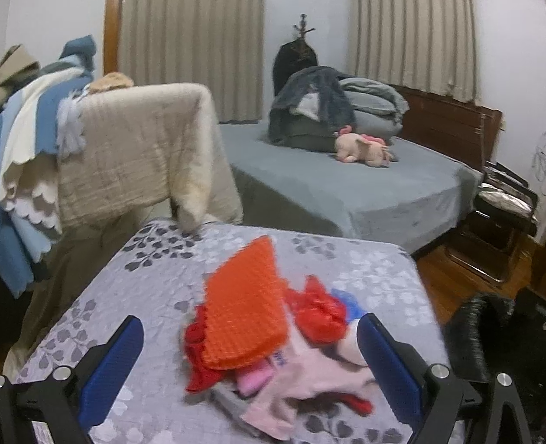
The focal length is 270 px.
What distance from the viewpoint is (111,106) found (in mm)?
408

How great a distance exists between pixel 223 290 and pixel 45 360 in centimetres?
26.9

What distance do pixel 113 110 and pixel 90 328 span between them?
0.40 metres

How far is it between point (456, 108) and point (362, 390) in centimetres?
254.2

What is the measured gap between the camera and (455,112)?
1.83 m

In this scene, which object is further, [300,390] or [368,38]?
[368,38]

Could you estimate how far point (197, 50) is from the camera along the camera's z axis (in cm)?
203.7

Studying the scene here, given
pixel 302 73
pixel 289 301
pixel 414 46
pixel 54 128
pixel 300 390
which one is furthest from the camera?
pixel 414 46

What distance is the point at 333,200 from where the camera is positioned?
2.686ft

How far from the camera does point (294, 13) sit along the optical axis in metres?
2.36

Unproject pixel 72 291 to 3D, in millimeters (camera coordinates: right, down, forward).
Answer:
(-909, 302, 922)

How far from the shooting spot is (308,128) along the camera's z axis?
147.8 centimetres

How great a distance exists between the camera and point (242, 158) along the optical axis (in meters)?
1.22

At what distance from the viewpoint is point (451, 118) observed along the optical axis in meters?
1.88

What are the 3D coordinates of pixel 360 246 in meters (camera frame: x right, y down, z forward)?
(0.180, 0.048, 0.523)

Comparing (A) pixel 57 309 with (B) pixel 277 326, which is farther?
(A) pixel 57 309

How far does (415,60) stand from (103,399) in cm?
293.0

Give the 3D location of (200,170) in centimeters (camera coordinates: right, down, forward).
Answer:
(-14.1, -10.3, 50.7)

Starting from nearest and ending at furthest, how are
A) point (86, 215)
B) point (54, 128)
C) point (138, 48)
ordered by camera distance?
1. point (54, 128)
2. point (86, 215)
3. point (138, 48)

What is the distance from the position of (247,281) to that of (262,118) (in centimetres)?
278.9

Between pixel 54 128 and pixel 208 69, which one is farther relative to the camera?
pixel 208 69

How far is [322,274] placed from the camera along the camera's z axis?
439 mm

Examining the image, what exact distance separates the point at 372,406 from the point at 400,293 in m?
0.22
